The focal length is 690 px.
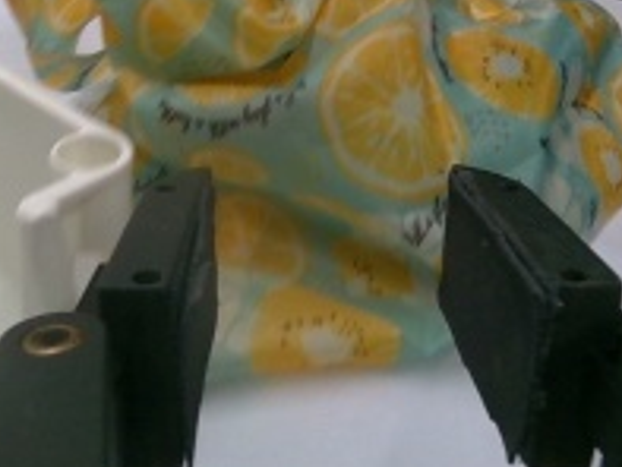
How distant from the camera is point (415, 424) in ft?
0.732

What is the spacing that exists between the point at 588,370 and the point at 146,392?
0.047 m

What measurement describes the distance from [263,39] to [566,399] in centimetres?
16.2

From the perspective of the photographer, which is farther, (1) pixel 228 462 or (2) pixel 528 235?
(1) pixel 228 462

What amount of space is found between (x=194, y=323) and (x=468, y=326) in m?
0.036

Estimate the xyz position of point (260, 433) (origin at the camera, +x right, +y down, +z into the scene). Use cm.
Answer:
(-1.6, 6.1, 21.3)

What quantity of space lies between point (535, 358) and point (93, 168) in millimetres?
118

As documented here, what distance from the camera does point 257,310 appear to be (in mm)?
238

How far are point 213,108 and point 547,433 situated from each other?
160 millimetres

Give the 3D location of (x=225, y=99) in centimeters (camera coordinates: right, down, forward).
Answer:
(-2.7, -4.3, 21.5)

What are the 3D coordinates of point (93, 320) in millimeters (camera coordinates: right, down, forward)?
(-22, 9, 69)

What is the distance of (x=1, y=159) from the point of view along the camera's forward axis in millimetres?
207

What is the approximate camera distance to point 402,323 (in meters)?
0.243

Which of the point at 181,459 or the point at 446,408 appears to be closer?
the point at 181,459

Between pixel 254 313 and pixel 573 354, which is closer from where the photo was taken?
pixel 573 354

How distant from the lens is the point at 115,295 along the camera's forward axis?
0.071 meters

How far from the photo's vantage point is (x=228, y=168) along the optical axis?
0.226 meters

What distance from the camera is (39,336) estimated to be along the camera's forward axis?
2.68 inches

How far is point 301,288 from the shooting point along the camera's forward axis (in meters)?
0.246

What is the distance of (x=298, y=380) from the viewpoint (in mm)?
231
